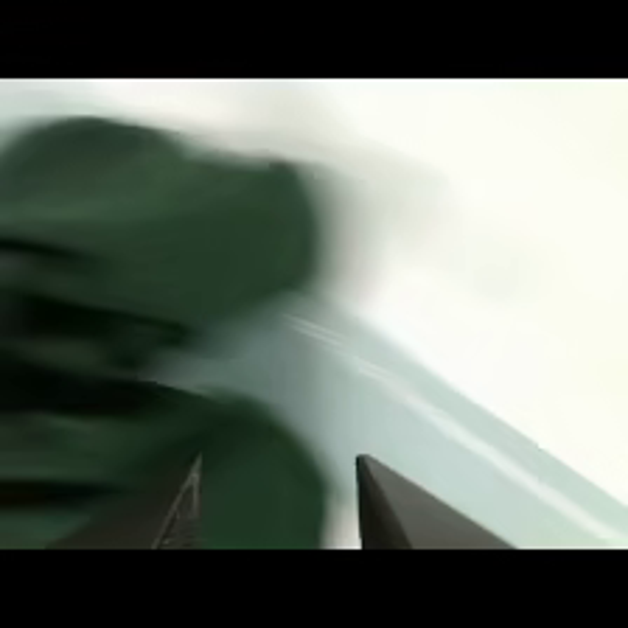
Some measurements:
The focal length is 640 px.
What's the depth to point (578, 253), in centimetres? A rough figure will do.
32 centimetres.

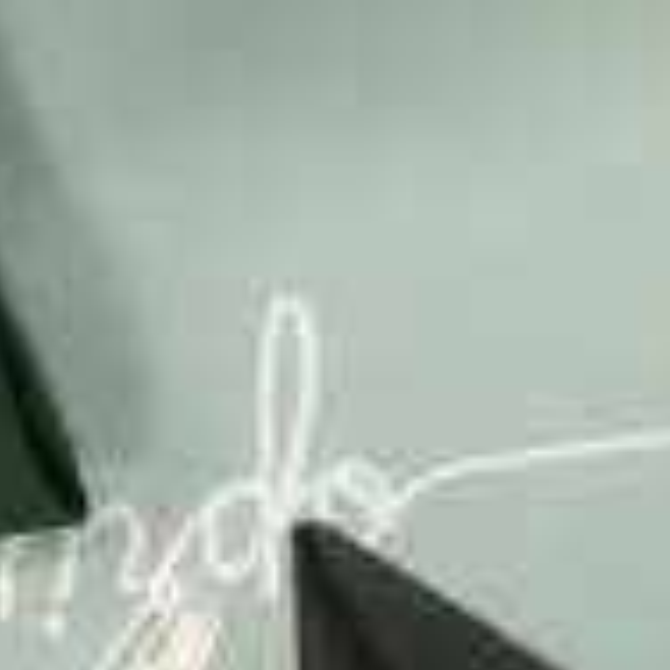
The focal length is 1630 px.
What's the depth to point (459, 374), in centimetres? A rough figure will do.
22 centimetres.

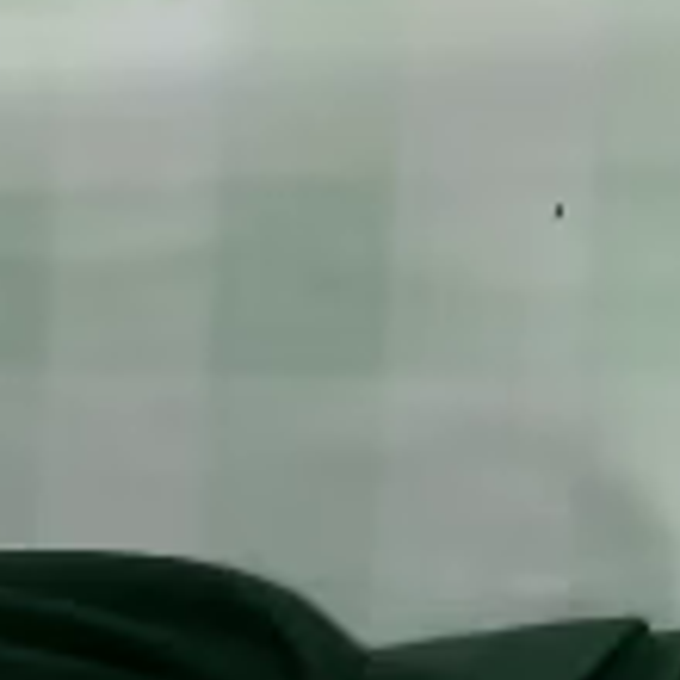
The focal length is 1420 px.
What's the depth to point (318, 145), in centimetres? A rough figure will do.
30 centimetres.

